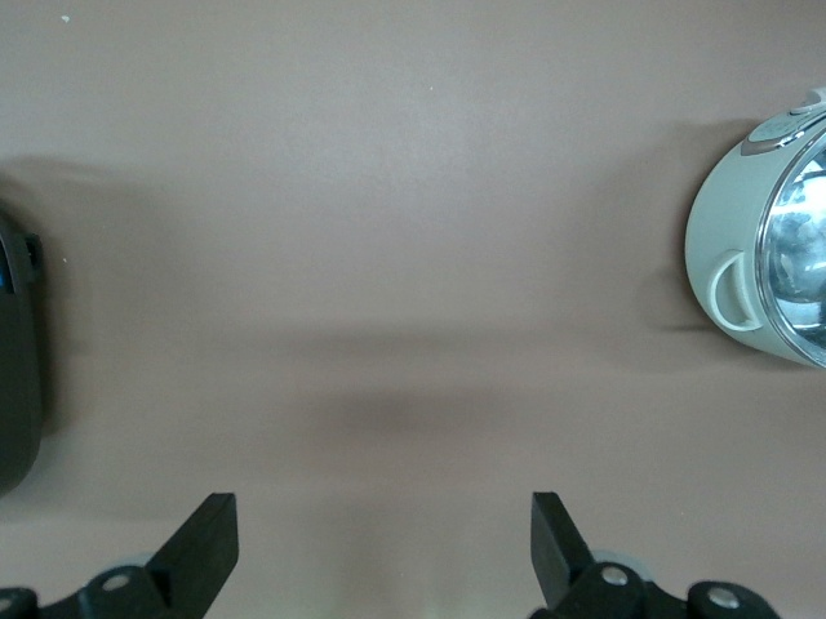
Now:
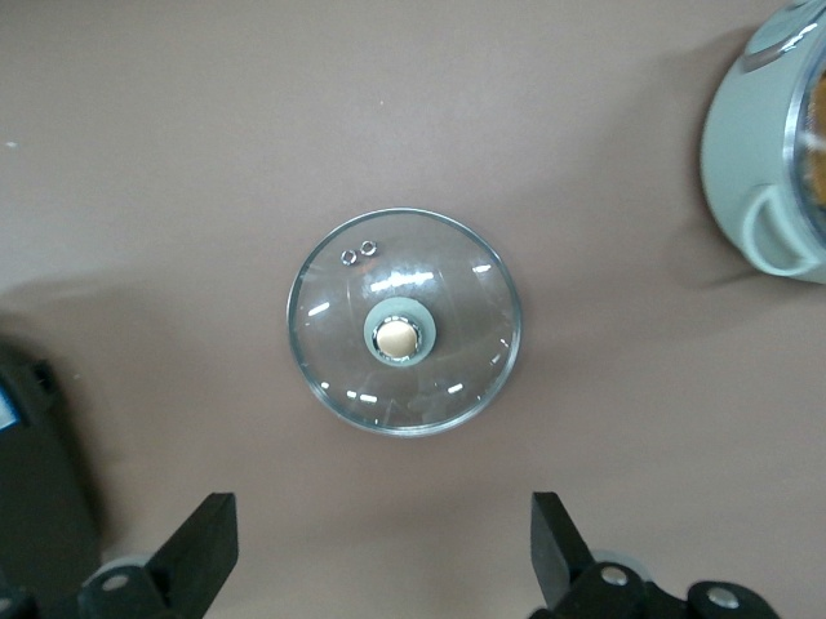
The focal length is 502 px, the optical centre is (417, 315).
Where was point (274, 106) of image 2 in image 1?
[333, 61]
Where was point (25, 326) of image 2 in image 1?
[25, 197]
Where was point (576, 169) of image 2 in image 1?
[583, 197]
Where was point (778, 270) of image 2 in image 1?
[730, 324]
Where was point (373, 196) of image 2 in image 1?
[400, 169]
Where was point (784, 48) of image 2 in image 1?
[779, 143]
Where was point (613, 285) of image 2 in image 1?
[587, 307]
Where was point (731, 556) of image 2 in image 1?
hidden
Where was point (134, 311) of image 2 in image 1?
[142, 213]
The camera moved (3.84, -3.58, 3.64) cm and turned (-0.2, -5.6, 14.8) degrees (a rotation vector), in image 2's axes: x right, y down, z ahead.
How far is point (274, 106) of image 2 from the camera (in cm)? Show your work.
Same point in image 1: (333, 61)
Lens distortion: small
Corrected for the turn = (333, 61) rotated by (0.2, 5.6, -14.8) degrees = (321, 86)
Shift in x = 321 - 274 = 47 px
Pixels from centre = 321 - 417 = -96 px
Depth = (focal length * move right - pixels from centre * move ahead) / shift = (502 * 3.84 - (-96) * 3.64) / 47 = (1927.68 - (-349.44)) / 47 = 2277.12 / 47 = 48.4 cm
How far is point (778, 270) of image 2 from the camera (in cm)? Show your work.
Same point in image 1: (730, 324)
Lens distortion: small
Corrected for the turn = (730, 324) rotated by (0.2, 5.6, -14.8) degrees = (793, 230)
Shift in y = 230 - 270 = -40 px
Pixels from centre = 230 - 315 = -85 px
Depth = (focal length * move down - pixels from centre * move ahead) / shift = (502 * (-3.58) - (-85) * 3.64) / (-40) = (-1797.16 - (-309.4)) / (-40) = -1487.76 / (-40) = 37.2 cm
